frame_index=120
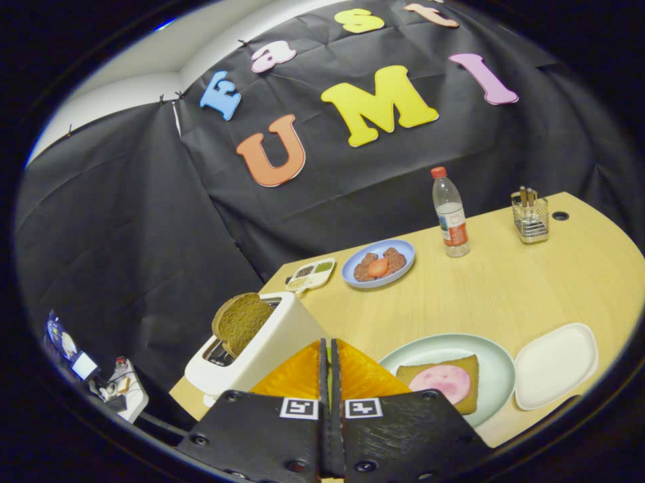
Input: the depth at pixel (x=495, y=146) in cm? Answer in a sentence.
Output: From where the picture was taken, pixel (x=495, y=146) is about 52.4 centimeters away.
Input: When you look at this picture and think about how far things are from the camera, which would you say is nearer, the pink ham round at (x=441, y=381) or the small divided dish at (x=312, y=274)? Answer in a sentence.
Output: Comparing how far the pink ham round at (x=441, y=381) and the small divided dish at (x=312, y=274) are from the camera, the nearer is the pink ham round.
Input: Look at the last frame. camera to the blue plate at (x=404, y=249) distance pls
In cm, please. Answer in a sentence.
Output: From where the picture was taken, the blue plate at (x=404, y=249) is about 57.7 centimeters away.
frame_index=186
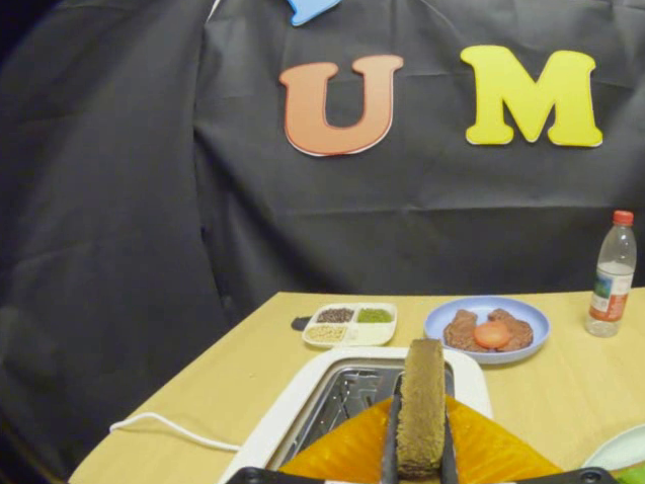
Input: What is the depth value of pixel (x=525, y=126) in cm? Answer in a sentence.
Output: The distance from the camera to pixel (x=525, y=126) is 63.1 centimeters.
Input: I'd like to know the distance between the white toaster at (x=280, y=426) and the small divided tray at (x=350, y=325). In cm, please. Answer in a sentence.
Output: Measured in 3D, the distance from the white toaster at (x=280, y=426) to the small divided tray at (x=350, y=325) is 42.5 centimeters.
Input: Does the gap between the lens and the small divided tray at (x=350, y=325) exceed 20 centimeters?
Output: Yes.
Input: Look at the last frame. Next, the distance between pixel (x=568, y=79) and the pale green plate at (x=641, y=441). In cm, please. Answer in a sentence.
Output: Pixel (x=568, y=79) and the pale green plate at (x=641, y=441) sit about 89.5 centimeters from each other.
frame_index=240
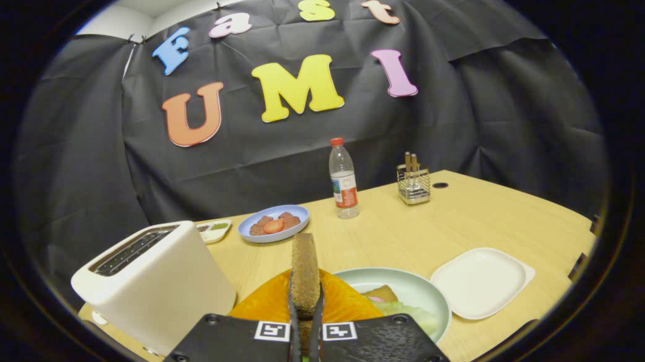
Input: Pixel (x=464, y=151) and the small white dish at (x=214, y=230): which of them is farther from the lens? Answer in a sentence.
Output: Of the two, pixel (x=464, y=151) and the small white dish at (x=214, y=230), the farther is pixel (x=464, y=151).
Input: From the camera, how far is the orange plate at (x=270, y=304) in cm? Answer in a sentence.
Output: From the lens, the orange plate at (x=270, y=304) is about 8.4 centimeters away.
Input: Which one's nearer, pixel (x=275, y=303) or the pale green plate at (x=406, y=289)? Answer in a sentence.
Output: Looking at pixel (x=275, y=303) and the pale green plate at (x=406, y=289), what sits nearer the lens is pixel (x=275, y=303).
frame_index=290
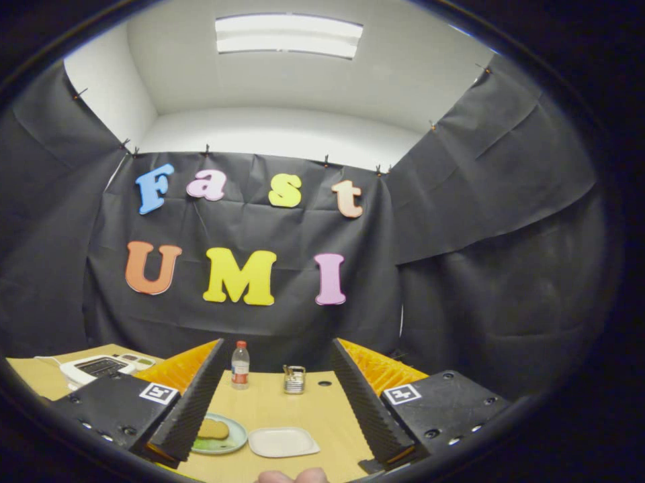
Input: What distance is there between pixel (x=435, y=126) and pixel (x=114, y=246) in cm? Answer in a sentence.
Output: The distance separating pixel (x=435, y=126) and pixel (x=114, y=246) is roughly 194.3 centimeters.
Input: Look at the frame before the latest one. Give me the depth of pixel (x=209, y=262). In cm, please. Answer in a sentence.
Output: Relative to the camera, pixel (x=209, y=262) sits at a depth of 21.5 centimeters.
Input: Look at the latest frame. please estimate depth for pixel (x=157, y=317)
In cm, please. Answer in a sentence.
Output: Measured from the camera, pixel (x=157, y=317) is 78.0 centimeters away.
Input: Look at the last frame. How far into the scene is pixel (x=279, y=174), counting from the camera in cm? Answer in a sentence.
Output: Pixel (x=279, y=174) sits 128.4 centimeters from the camera.
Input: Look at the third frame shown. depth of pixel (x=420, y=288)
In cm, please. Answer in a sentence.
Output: The distance between the lens and pixel (x=420, y=288) is 20.0 centimeters.
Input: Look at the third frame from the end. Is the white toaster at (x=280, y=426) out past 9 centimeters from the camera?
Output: Yes.
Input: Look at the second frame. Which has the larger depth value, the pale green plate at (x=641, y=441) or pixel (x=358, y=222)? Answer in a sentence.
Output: Of the pale green plate at (x=641, y=441) and pixel (x=358, y=222), the one with the larger depth is pixel (x=358, y=222).
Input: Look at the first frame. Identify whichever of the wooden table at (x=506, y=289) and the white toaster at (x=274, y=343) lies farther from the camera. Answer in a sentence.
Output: Between the wooden table at (x=506, y=289) and the white toaster at (x=274, y=343), the more distant from the lens is the wooden table.
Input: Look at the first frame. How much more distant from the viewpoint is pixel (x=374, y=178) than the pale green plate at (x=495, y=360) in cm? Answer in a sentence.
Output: Pixel (x=374, y=178) is farther from the camera than the pale green plate at (x=495, y=360) by 60.5 centimeters.
